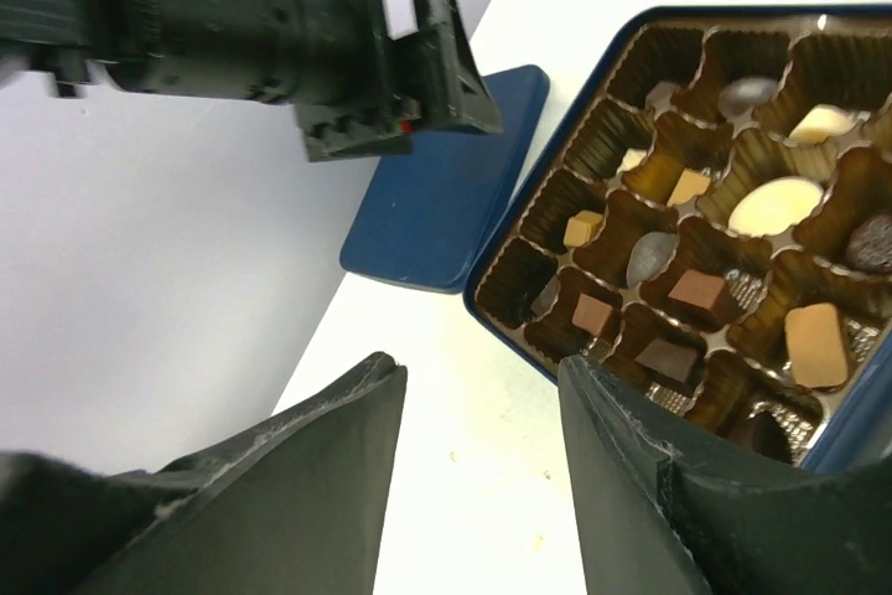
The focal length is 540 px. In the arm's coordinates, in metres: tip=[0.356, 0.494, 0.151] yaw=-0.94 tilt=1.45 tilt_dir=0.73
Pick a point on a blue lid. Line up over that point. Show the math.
Blue lid: pixel (437, 197)
Going straight down, the gripper lands at: (678, 456)
Offset right in the picture ≈ -0.153 m
Offset up in the picture ≈ 0.229 m
Picture right, in the arm's axes = (cos(yaw), sin(yaw)) = (cos(-0.94), sin(-0.94)) = (0.590, -0.808)
Picture up, in the arm's axes = (-sin(yaw), cos(yaw)) = (0.808, 0.590)
Move = offset right · picture right + offset up · picture up = -0.153 · (0.590, -0.808) + 0.229 · (0.808, 0.590) = (0.095, 0.259) m
Target = tip + move = (0.356, 0.494) + (0.095, 0.259) = (0.451, 0.753) m
Length of the move = √(0.095² + 0.259²) = 0.276 m
Already lined up (within 0.02 m)? 0.276 ≥ 0.02, so no
